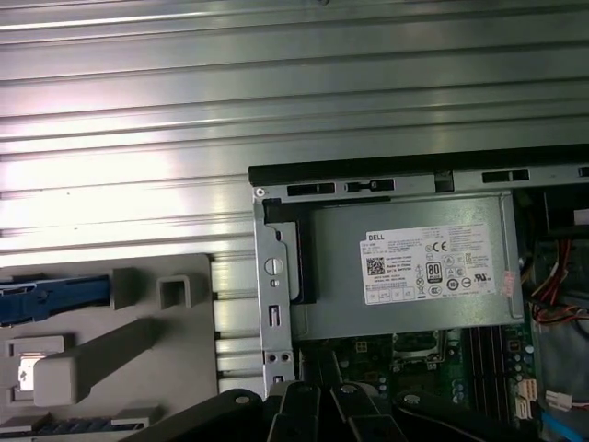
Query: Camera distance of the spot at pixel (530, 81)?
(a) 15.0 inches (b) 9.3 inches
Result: (a)
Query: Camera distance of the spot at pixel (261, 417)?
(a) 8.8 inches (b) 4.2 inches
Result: (b)
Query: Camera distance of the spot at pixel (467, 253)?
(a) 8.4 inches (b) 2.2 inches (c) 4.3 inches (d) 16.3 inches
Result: (a)
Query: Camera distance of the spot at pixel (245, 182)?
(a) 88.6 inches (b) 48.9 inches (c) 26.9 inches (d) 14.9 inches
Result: (d)
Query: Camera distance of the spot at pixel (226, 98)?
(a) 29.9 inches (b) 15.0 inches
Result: (b)
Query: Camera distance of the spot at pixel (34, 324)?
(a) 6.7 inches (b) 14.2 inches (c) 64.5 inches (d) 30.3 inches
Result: (b)
